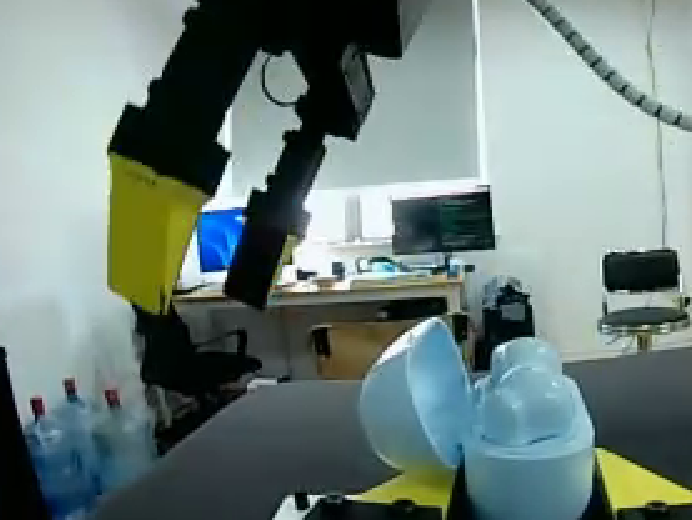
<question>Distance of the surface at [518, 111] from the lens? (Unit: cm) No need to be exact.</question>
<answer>~269 centimeters</answer>
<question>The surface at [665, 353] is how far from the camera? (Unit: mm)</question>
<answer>~631 millimeters</answer>
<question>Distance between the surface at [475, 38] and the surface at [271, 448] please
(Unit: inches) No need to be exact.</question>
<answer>~109 inches</answer>
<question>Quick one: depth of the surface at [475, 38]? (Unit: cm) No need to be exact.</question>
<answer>~276 centimeters</answer>
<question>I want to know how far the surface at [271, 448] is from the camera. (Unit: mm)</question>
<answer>~520 millimeters</answer>
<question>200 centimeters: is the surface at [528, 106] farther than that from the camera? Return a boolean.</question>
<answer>True</answer>
